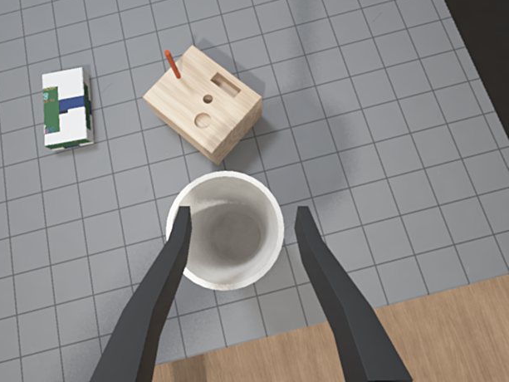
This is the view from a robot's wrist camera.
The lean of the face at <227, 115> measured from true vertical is 90°.
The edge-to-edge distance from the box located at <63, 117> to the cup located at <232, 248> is 14.5 cm.
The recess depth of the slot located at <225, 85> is 1.0 cm.
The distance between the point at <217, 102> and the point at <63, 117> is 15.6 cm.
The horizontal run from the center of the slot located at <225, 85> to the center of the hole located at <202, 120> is 3.8 cm.
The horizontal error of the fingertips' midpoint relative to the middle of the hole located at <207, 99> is 11.8 cm.
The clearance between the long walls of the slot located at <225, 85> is 1.0 cm.
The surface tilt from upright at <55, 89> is 90°.
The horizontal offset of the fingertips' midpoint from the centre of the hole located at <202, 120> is 10.1 cm.
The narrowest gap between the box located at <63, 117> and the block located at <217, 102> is 6.6 cm.
